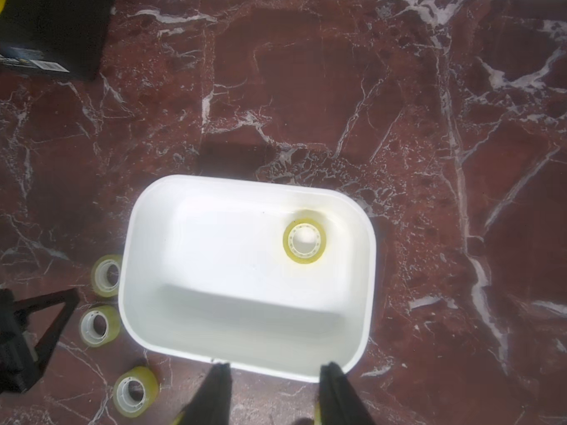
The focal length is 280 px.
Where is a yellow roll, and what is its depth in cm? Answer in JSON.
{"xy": [131, 407], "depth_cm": 32.3}
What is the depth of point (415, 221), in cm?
31.6
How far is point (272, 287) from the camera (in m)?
0.32
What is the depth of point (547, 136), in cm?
30.7
